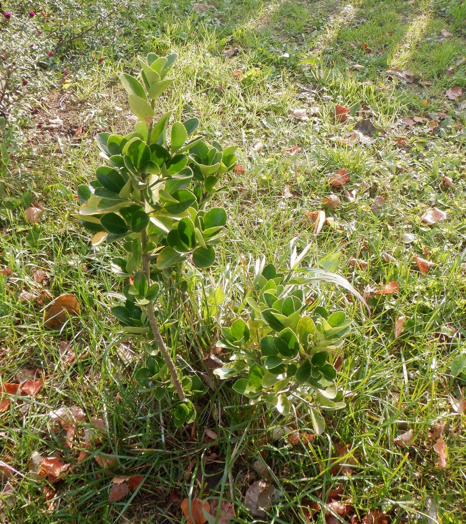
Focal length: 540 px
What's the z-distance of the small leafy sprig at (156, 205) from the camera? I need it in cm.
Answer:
64.9 cm, roughly.
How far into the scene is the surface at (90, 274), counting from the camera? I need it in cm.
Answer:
113.7 cm, roughly.
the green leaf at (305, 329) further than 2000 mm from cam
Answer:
Nope
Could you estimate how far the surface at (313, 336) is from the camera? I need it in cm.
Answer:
The camera is 72.1 cm from the surface at (313, 336).
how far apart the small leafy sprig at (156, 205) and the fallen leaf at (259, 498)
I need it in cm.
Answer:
Straight line: 47.9 cm.
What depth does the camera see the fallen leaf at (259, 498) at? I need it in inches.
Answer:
I'd estimate 32.3 in.
